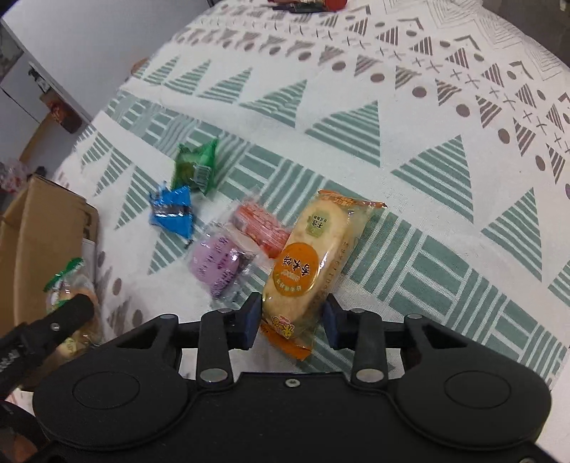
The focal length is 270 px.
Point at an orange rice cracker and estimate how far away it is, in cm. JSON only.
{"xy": [310, 264], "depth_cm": 12.9}
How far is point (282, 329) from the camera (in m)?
0.13
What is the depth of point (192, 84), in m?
0.29
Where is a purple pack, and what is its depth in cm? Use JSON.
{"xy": [217, 267], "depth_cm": 17.6}
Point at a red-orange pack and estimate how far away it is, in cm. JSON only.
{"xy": [260, 228], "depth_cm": 17.6}
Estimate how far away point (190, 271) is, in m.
0.20
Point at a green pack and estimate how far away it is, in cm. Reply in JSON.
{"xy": [196, 167], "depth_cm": 20.8}
